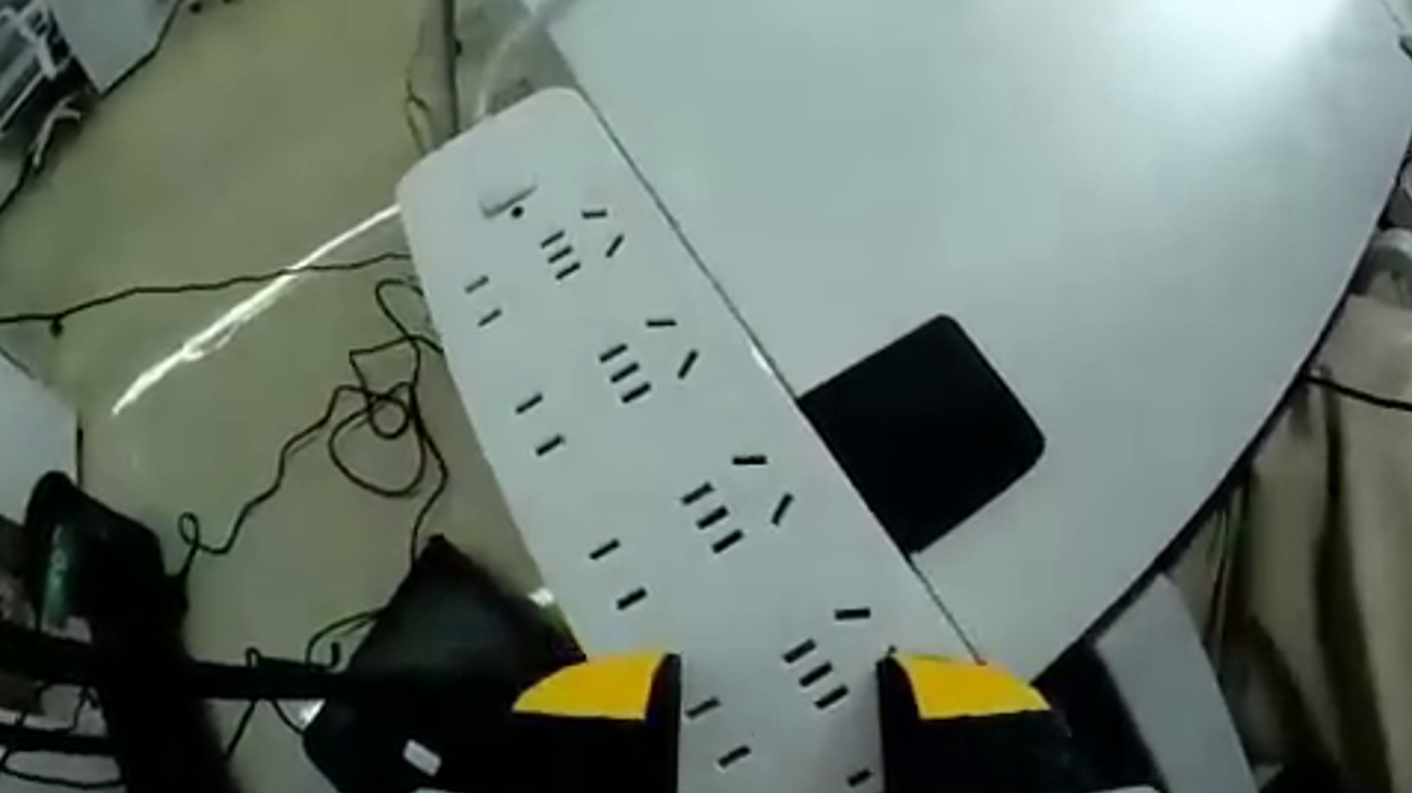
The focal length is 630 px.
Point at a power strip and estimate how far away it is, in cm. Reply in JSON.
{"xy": [691, 525], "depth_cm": 13.5}
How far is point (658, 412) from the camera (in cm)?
14.6
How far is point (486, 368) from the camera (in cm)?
15.1
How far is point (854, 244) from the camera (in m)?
0.19
